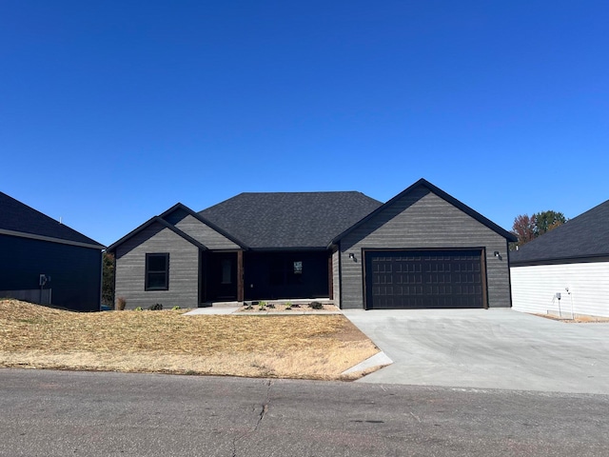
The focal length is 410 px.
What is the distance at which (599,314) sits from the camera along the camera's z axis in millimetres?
17547

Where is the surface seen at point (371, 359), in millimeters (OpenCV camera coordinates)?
(1477, 2881, 8922)

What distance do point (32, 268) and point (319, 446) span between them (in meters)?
20.7

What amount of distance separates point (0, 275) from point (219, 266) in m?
10.3

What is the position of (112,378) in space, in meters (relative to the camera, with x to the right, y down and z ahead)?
(-3.41, 2.67, 7.21)

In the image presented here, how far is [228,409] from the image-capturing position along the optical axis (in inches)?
217

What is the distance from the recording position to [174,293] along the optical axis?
21031 millimetres

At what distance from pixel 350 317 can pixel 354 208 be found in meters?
12.1

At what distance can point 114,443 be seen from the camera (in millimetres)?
4395

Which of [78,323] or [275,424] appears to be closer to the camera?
[275,424]

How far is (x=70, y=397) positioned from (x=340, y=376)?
440cm

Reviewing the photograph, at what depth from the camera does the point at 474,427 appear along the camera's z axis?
16.4 feet

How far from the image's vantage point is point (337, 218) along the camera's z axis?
26.2 meters

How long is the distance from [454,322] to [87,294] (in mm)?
21549

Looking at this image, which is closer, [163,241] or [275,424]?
[275,424]

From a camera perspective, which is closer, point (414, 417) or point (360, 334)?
point (414, 417)

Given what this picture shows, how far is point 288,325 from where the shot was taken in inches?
553

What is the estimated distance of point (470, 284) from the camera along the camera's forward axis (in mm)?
19516

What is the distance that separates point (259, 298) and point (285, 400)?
60.8 feet

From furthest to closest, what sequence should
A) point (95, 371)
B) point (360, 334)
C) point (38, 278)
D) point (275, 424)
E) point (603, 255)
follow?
point (38, 278) > point (603, 255) > point (360, 334) > point (95, 371) > point (275, 424)

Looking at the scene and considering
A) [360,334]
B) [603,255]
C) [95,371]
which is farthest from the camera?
[603,255]

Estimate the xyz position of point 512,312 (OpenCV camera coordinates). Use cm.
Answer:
(920, 373, 1792)

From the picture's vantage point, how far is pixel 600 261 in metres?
17.6
